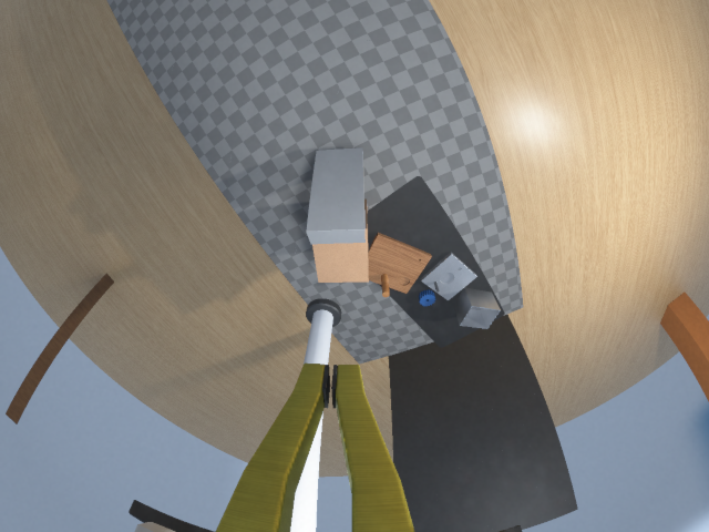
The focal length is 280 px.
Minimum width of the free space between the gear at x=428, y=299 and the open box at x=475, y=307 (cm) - 6.5 centimeters
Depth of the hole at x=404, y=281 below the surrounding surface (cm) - 0.5 centimeters
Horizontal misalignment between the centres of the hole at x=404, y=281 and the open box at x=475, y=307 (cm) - 20.0 centimeters
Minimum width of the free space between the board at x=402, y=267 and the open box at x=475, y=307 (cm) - 12.8 centimeters
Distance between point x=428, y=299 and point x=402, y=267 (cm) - 11.8 centimeters
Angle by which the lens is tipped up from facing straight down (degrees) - 35 degrees
